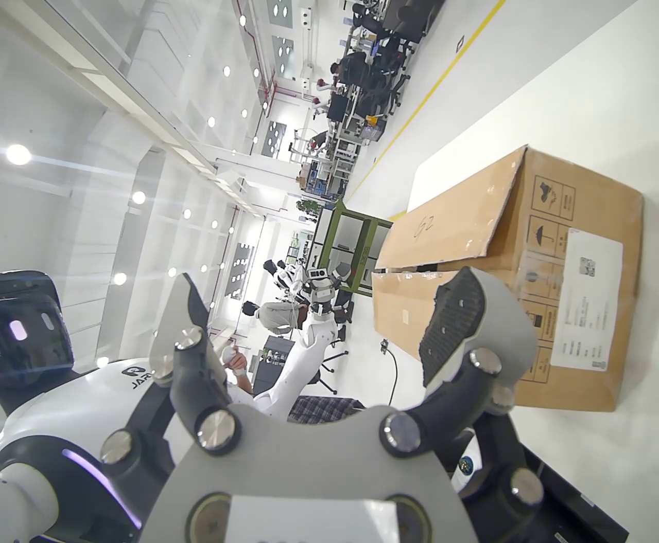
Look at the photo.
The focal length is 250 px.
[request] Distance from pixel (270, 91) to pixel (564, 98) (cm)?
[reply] around 674 cm
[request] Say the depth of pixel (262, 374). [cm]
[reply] around 404 cm
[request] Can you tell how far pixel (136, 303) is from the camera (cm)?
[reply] around 449 cm
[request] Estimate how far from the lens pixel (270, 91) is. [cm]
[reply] around 569 cm
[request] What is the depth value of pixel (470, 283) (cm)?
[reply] around 8 cm
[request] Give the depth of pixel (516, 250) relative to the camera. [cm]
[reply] around 21 cm
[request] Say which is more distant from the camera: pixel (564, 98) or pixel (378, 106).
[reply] pixel (378, 106)
